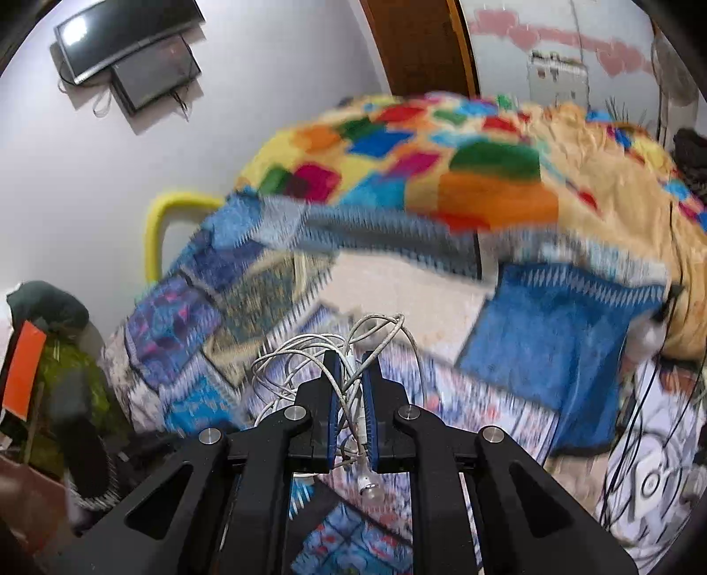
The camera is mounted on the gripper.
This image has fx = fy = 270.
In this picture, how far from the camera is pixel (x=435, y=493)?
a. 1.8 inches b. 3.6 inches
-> a
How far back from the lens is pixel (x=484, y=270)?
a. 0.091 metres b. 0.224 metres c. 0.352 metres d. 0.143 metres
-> c
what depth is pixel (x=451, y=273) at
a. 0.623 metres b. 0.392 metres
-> b
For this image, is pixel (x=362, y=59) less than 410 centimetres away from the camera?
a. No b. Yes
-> b
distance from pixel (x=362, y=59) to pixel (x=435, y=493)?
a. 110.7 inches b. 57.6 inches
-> a
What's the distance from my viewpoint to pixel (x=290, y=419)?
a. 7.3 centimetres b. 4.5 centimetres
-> a
